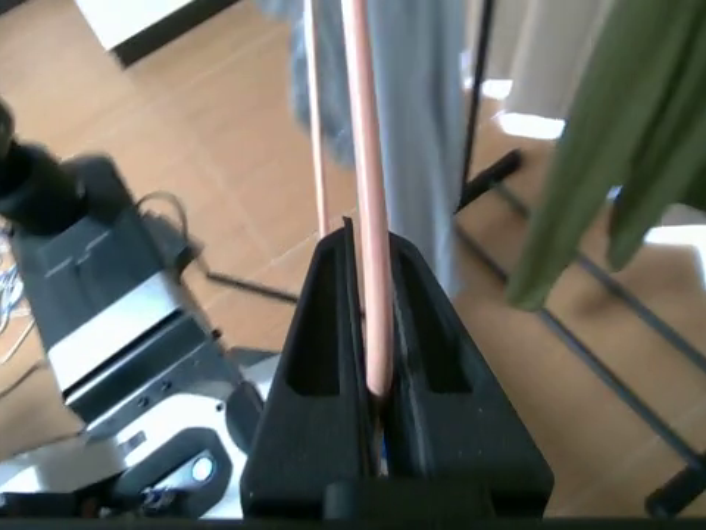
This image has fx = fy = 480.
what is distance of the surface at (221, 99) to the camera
1.55 m.

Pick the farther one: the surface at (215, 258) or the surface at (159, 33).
The surface at (159, 33).

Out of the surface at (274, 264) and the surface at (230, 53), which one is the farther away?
The surface at (230, 53).

